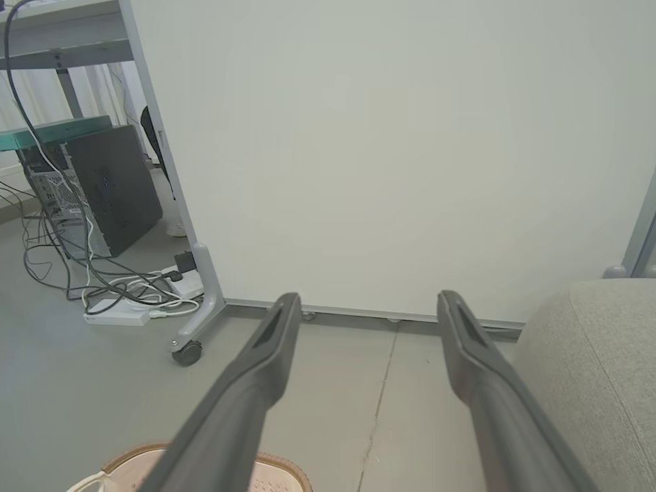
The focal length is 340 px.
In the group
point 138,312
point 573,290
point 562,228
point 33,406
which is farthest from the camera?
point 138,312

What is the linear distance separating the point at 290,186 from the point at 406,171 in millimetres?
246

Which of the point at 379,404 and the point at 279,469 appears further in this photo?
the point at 379,404

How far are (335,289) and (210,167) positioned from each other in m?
0.40

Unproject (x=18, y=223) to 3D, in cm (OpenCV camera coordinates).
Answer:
(-166.8, -12.4, 192.7)

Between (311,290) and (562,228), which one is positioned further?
(311,290)

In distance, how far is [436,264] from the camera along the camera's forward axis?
0.74m

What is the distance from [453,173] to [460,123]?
0.10 metres

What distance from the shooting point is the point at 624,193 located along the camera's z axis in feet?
1.87

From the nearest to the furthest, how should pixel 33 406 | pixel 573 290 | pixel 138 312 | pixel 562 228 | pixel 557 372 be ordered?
pixel 557 372
pixel 573 290
pixel 562 228
pixel 33 406
pixel 138 312

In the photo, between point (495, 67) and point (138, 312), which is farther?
point (138, 312)

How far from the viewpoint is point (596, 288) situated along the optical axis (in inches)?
15.42

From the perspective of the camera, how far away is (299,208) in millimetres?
756

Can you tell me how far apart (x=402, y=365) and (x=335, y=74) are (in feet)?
2.04

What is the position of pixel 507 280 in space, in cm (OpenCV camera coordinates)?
(39.4, 7.7, 71.4)

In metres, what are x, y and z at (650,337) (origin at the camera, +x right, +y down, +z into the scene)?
(0.310, 0.089, 0.291)

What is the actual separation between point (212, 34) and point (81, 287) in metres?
0.99

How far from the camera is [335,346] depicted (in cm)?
84.0

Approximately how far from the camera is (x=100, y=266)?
1.36 meters

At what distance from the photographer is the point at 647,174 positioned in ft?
1.79

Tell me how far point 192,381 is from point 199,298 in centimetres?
35.7

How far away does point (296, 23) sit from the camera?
1.904 ft

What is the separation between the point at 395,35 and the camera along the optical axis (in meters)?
0.55
